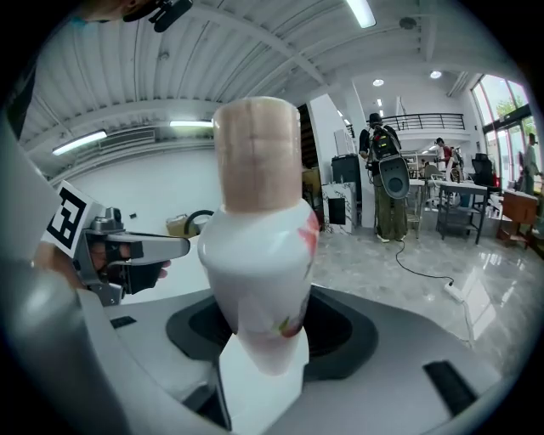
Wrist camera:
Prompt: Given 0.09 meters, is the bottle @ 259,255 nearer the camera than that? Reply YES or NO.
Response: YES.

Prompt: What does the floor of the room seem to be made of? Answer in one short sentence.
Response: It seems to be made of polished stone or tile.

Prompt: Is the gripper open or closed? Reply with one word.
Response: Open

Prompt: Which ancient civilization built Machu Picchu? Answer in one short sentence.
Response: Machu Picchu was built by the Inca.

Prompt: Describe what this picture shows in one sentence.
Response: A white bottle-shaped object with a pinkish-beige top and a floral pattern is right in front of the camera, with another gripper to the left and people in a bright workshop behind.

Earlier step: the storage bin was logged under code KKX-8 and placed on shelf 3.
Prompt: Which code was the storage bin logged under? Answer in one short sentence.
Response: The storage bin was logged under code KKX-8.

